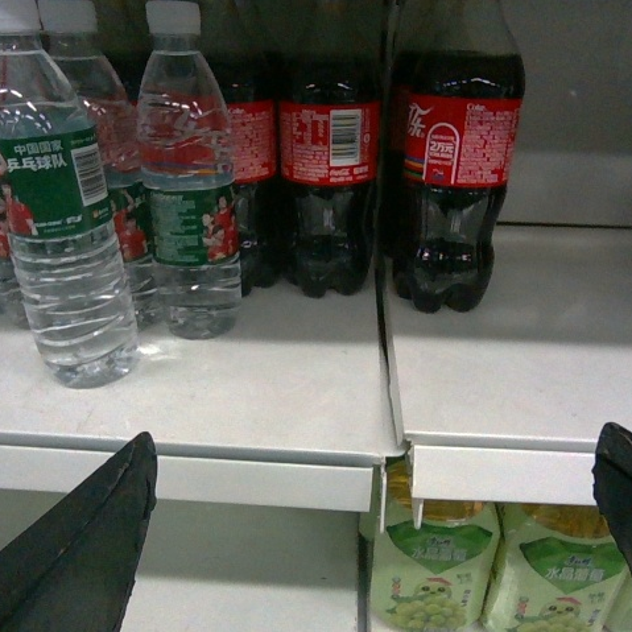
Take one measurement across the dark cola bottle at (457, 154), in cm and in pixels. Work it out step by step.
Actual span: about 7.4 cm
Endpoints: (405, 145), (509, 164)
Apparent span = sqrt((509 - 405)^2 + (164 - 145)^2) = 106 px
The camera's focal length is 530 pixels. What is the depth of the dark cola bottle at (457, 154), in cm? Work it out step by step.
Distance = focal length * actual span / apparent span = 530 * 7.4 / 106 = 37.0 cm
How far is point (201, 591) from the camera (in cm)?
49.7
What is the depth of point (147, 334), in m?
0.403
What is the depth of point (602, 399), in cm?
33.4
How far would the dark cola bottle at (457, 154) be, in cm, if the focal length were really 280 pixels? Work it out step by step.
Distance = focal length * actual span / apparent span = 280 * 7.4 / 106 = 19.5 cm
